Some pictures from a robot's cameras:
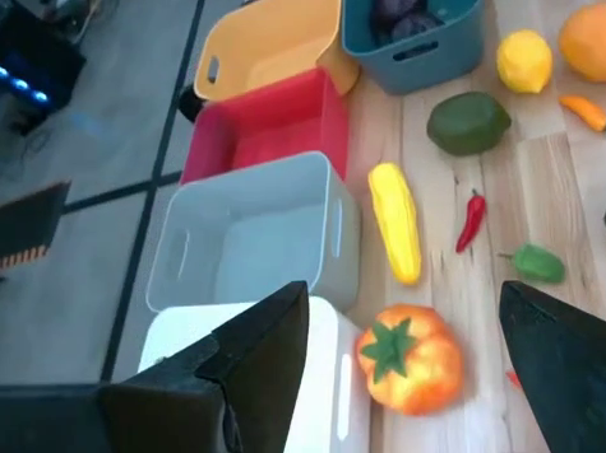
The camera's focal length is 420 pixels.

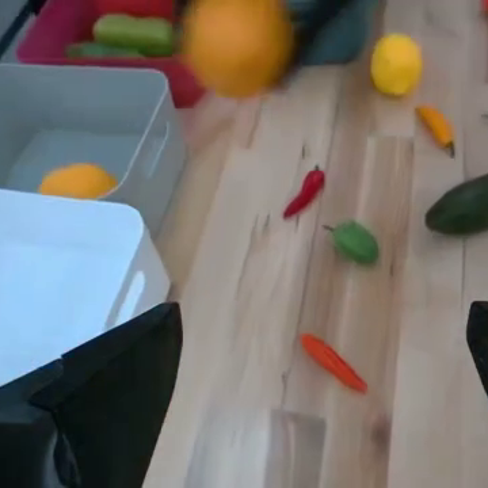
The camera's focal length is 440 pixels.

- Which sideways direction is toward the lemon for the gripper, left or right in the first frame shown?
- right
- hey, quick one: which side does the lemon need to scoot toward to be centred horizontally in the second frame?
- left
